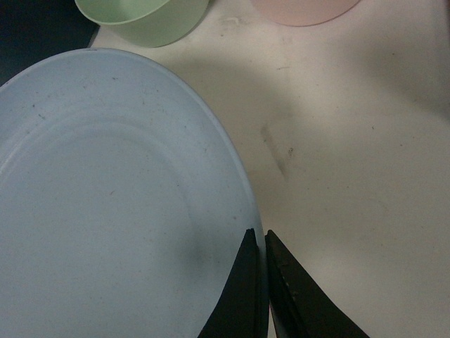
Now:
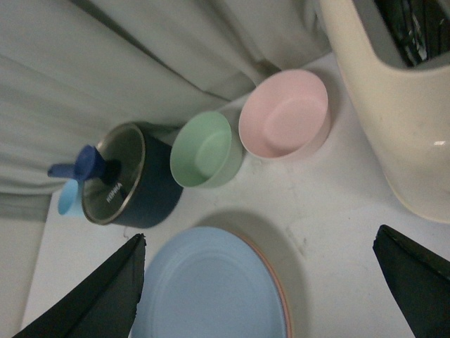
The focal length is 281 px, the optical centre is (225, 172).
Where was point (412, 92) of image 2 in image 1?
out of view
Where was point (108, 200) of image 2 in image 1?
out of view
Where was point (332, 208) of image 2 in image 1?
[347, 108]
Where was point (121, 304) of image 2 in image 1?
on the gripper
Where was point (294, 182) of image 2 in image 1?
[291, 60]
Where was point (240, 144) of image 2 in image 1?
out of view
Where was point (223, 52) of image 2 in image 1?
out of view
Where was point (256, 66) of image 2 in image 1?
out of view
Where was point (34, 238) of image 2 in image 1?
out of view
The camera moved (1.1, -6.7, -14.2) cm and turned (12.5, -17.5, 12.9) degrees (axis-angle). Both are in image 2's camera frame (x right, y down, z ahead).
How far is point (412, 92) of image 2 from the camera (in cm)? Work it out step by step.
Match in image 1: out of view, so can't triangulate
Depth by eye: about 13.6 cm
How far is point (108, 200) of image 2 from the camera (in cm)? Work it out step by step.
Match in image 1: out of view, so can't triangulate
Depth by eye: about 41.2 cm
